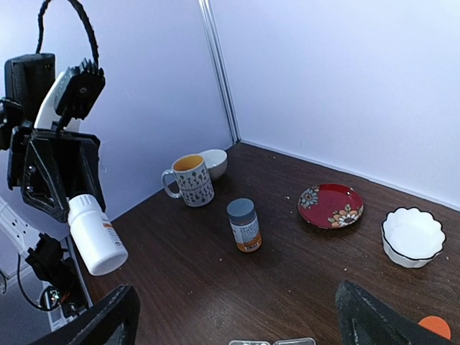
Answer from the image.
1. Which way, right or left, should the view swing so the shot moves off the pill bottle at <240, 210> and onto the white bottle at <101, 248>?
Left.
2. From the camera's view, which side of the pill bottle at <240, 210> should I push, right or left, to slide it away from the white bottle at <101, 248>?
Left.
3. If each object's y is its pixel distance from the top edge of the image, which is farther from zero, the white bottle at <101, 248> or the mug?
The white bottle.
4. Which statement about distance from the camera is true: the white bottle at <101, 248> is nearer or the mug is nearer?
The white bottle is nearer.
